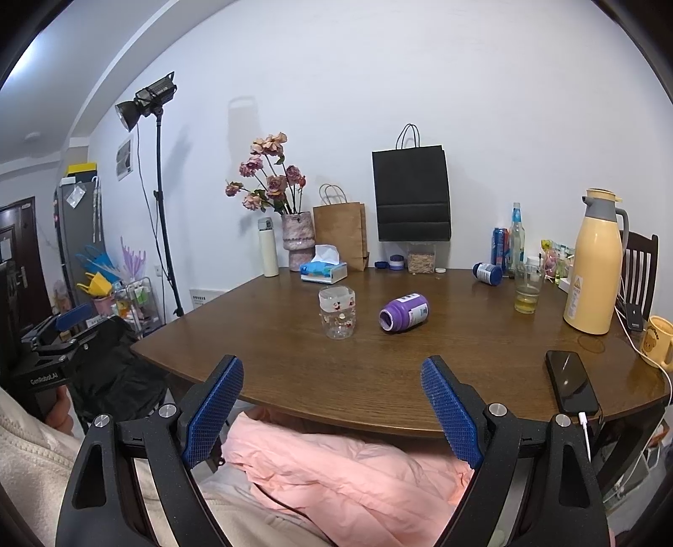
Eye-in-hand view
Query: Where the purple bottle at (410, 310) is the reference, is the white bottle at (267, 240) right or left of it in the photo?
A. left B. right
Result: A.
Query: Is the width of the cup larger than 90 millimetres?
A. Yes B. No
Result: B.
Query: To end up at the white bottle at (267, 240), does the purple bottle at (410, 310) have to move farther from the camera or closer to it?
A. farther B. closer
Result: A.
Query: Is the white bottle at (267, 240) farther from the camera or closer to it than the cup?
A. farther B. closer
Result: A.
